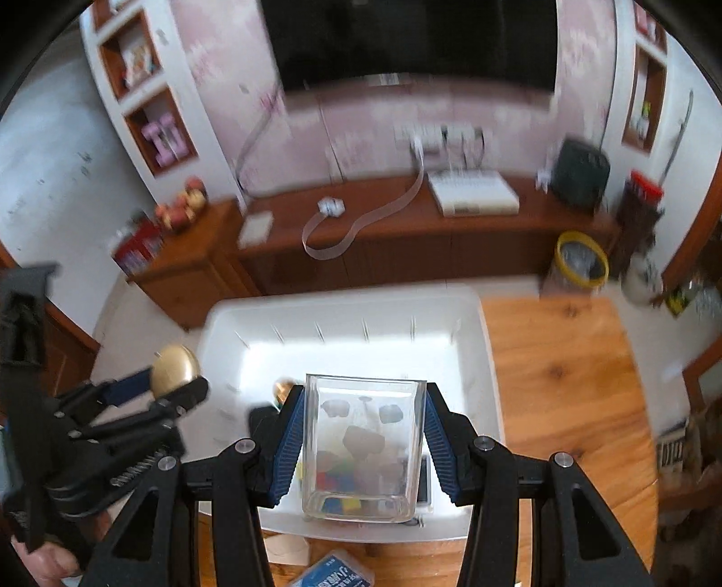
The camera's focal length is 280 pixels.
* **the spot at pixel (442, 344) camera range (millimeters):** 330
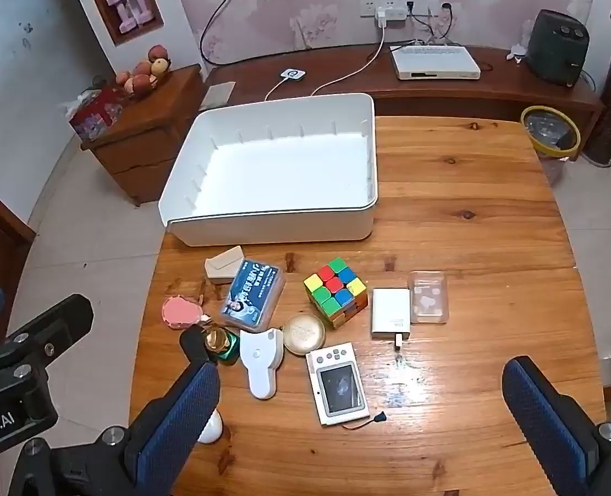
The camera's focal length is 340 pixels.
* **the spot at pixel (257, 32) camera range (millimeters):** 1228
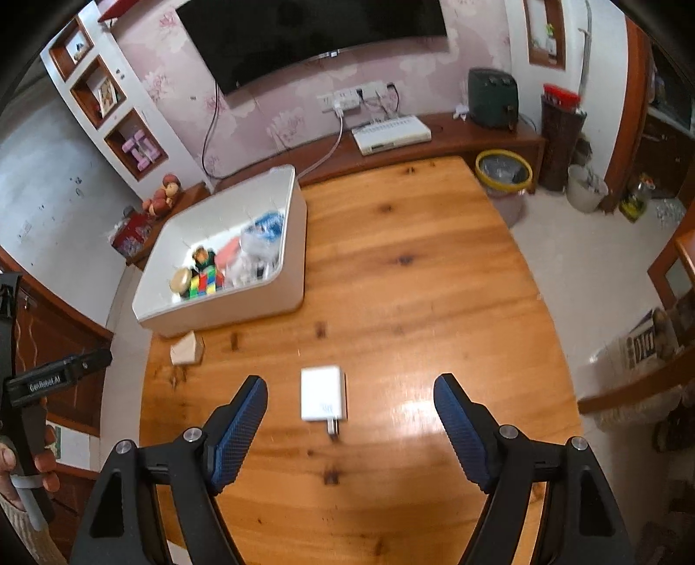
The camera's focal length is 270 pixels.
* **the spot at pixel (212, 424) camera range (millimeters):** 75
